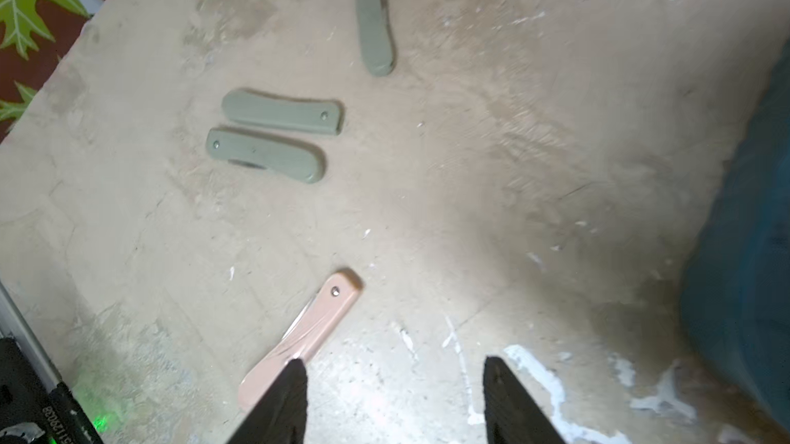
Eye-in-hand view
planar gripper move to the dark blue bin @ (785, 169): 149 mm to the right, 33 mm up.
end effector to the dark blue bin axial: 58 mm.
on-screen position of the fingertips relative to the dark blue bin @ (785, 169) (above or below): Below.
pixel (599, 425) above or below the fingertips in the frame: Below.
